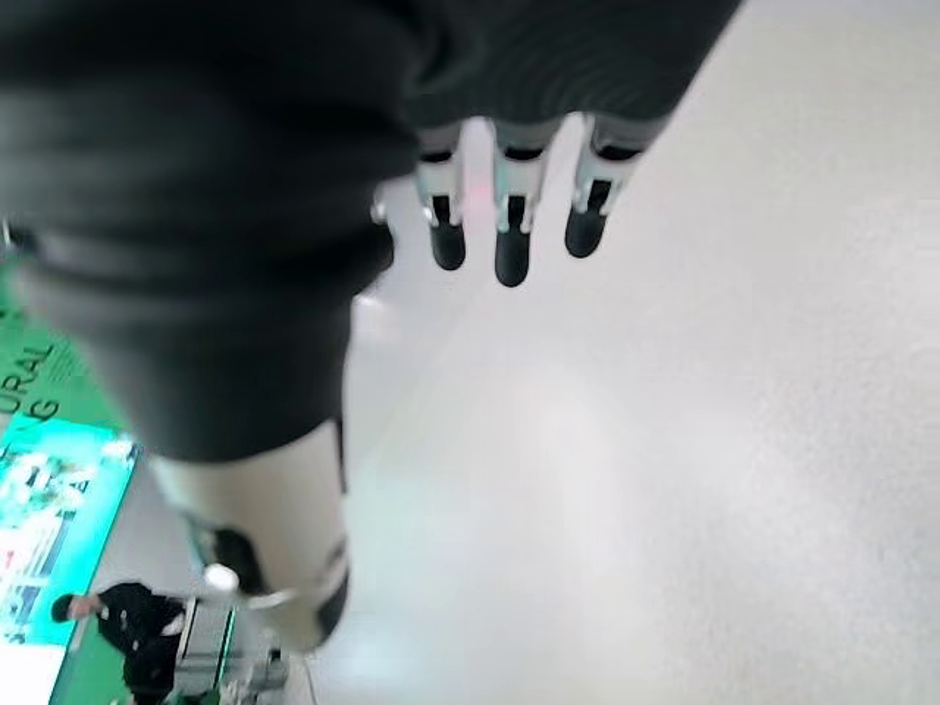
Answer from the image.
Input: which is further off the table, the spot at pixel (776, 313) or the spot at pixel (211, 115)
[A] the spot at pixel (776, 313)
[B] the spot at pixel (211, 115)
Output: [B] the spot at pixel (211, 115)
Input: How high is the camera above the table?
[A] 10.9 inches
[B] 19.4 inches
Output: [B] 19.4 inches
